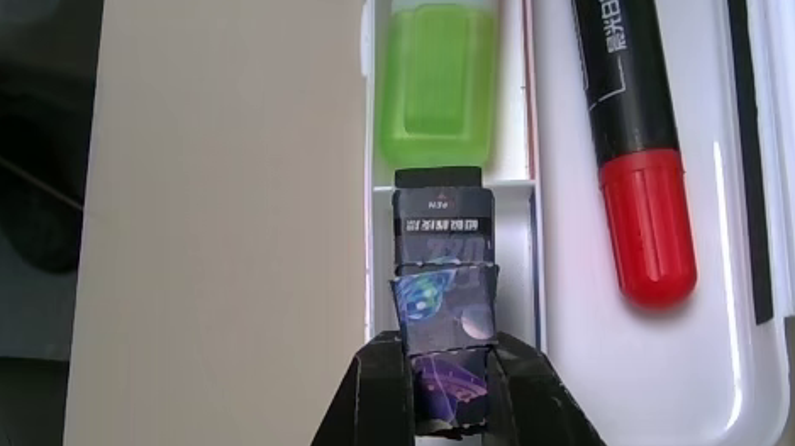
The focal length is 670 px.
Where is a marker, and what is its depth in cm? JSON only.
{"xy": [641, 168], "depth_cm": 14.1}
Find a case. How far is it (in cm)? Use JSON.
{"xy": [682, 389], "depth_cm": 14.3}
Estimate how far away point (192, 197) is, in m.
0.167
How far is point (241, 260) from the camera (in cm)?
16.3
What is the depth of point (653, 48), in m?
0.144
